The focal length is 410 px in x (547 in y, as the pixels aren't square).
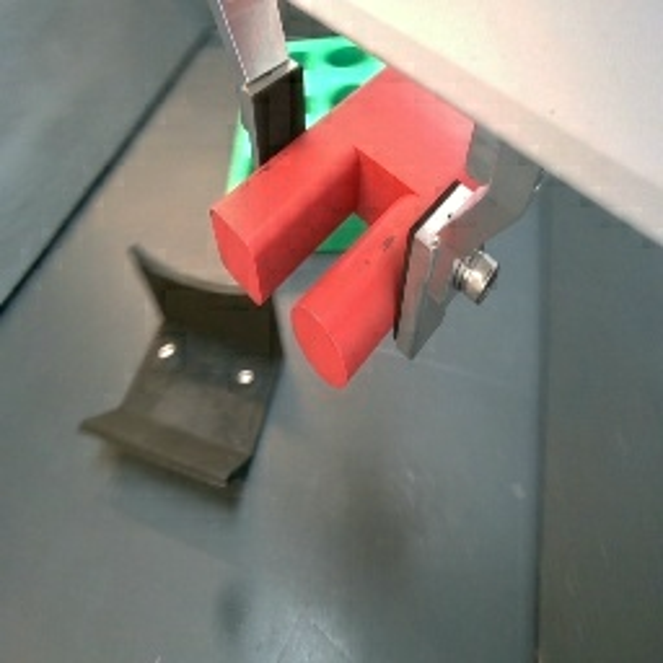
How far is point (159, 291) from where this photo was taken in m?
0.34

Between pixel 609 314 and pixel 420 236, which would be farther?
pixel 609 314

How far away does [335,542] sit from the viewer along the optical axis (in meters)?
0.28

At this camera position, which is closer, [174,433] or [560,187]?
[174,433]

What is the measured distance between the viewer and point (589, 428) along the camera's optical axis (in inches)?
10.56

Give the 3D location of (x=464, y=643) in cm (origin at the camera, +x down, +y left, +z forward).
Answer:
(14.4, -8.7, 24.6)

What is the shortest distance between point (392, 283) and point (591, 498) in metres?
0.20

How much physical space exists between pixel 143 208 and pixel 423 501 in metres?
0.38

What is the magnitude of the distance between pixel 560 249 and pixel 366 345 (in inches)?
12.22

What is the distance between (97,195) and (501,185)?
0.49 meters

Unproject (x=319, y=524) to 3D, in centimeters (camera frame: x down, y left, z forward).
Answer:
(10.2, 0.3, 28.5)

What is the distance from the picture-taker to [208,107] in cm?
53.9

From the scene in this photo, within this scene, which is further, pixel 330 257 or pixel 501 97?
pixel 330 257

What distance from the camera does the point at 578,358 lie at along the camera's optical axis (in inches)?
11.72

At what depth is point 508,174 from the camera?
9.3 centimetres

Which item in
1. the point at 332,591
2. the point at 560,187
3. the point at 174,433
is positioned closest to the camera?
the point at 332,591

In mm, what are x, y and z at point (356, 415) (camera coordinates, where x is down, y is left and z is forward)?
(50, -26, 321)

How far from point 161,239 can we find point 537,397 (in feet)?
1.23

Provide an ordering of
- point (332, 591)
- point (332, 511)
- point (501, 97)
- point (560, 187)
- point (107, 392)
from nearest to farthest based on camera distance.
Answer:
point (501, 97)
point (332, 591)
point (332, 511)
point (107, 392)
point (560, 187)

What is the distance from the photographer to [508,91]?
0.06m

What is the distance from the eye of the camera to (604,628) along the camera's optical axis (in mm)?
215

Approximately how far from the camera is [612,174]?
58mm

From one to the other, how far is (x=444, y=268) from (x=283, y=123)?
8.1 cm
